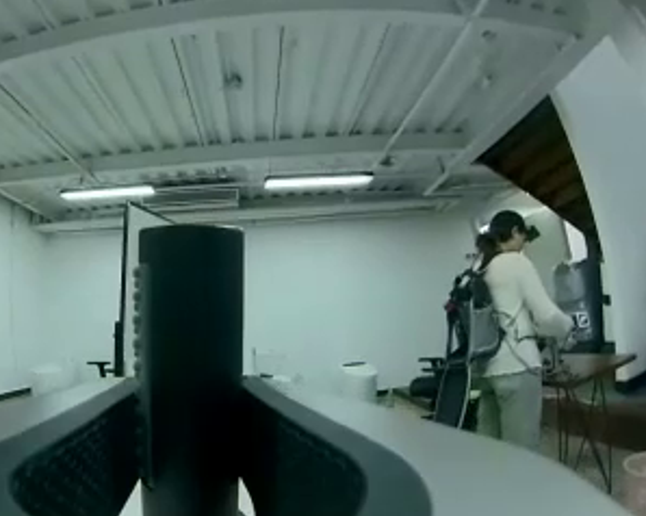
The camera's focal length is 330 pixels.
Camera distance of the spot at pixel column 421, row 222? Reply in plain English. I'd estimate 16.4 ft.
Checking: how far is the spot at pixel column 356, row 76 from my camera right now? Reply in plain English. Approximately 8.2 ft.
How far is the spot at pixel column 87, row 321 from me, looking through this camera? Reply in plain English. Its depth is about 12.2 ft.
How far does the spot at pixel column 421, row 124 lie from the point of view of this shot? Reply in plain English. It's 11.1 ft away.
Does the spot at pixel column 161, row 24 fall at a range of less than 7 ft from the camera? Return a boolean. true
